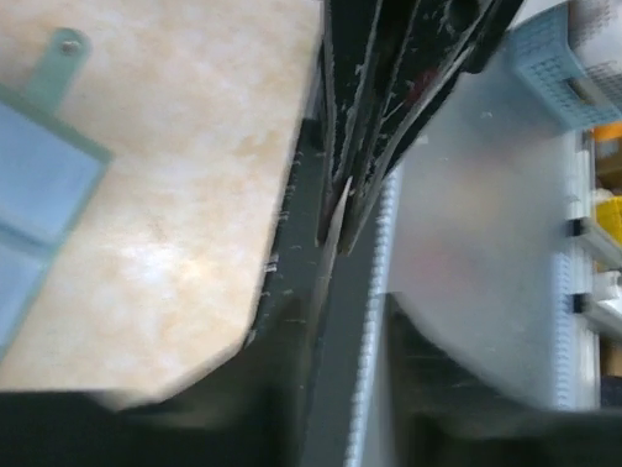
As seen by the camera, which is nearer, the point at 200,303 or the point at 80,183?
the point at 80,183

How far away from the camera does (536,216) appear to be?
0.759m

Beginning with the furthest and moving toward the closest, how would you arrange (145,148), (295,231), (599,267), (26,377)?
(599,267) > (295,231) > (145,148) > (26,377)

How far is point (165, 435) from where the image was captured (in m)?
0.042

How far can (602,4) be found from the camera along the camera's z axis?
709 mm

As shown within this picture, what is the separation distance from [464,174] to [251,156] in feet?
1.035

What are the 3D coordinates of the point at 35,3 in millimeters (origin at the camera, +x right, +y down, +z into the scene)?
(-183, -154, 365)

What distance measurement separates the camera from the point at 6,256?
0.312 meters

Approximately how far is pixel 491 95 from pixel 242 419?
2.502 ft

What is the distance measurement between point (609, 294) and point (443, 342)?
1.355 feet

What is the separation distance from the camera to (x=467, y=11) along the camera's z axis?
13.1 cm

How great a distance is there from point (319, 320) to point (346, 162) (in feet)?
1.008

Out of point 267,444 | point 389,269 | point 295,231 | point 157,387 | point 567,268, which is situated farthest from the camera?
point 567,268

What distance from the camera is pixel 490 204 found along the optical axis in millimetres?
684

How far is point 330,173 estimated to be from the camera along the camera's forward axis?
159mm

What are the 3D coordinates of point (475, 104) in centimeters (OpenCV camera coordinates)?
(22.4, -17.5, 71.0)

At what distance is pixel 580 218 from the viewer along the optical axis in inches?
32.56

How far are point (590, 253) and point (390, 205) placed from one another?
46.2cm

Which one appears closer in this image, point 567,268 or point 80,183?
point 80,183

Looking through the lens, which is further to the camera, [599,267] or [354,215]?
[599,267]

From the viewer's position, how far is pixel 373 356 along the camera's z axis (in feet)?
1.608

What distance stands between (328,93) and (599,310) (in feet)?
2.543

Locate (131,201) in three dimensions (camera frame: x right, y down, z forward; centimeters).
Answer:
(-12.4, -2.2, 37.9)
